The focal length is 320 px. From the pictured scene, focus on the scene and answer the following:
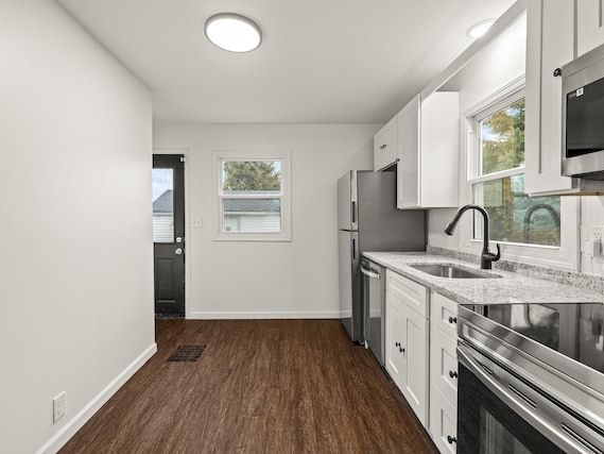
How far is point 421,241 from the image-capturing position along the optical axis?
10.7 ft

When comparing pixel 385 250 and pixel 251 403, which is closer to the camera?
pixel 251 403

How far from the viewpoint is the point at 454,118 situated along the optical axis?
2.67m

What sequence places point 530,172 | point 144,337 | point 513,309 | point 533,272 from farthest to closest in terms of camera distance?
point 144,337 > point 533,272 > point 530,172 > point 513,309

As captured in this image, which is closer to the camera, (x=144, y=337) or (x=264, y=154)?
(x=144, y=337)

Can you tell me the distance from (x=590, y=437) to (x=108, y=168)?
2642 millimetres

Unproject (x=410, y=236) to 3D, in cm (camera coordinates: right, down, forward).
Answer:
(107, 10, 325)

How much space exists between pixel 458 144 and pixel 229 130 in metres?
2.63

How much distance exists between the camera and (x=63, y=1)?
171cm

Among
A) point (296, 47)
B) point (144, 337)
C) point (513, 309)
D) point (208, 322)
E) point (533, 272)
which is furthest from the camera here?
point (208, 322)

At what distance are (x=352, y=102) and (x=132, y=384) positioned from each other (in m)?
3.24

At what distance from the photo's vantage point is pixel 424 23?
79.7 inches

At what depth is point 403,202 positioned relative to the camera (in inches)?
116

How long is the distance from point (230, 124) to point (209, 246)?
156 cm

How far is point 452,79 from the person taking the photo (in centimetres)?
236

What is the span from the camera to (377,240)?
317 cm

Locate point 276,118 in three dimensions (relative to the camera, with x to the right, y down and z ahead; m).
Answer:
(-0.31, -1.30, 3.85)

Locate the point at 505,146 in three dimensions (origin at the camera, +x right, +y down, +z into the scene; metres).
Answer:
(1.41, -0.56, 2.30)

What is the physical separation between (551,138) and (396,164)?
1.97 metres

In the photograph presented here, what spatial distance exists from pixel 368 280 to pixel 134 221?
6.78 ft

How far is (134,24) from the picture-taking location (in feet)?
6.40

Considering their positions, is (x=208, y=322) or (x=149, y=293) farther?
(x=208, y=322)

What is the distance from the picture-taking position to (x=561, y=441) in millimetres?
808
